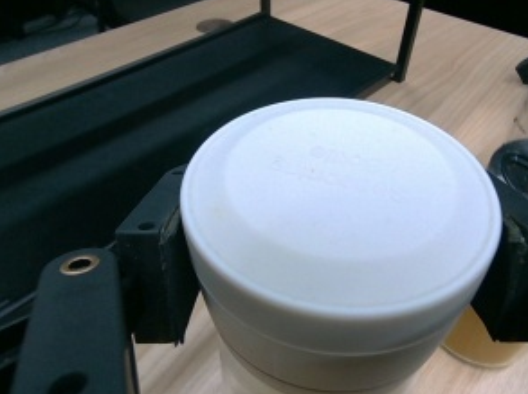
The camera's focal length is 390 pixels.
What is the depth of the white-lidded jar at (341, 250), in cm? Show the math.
Real span ≈ 5.6 cm
Opposite edges: (190, 250), (496, 250)
Span in the image = 496 - 190 = 306 px
Distance from the camera = focal length × real span / span in the image = 390 × 5.6 / 306 = 7.1 cm
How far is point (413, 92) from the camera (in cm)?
43.2
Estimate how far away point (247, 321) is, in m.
0.069
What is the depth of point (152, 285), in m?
0.077
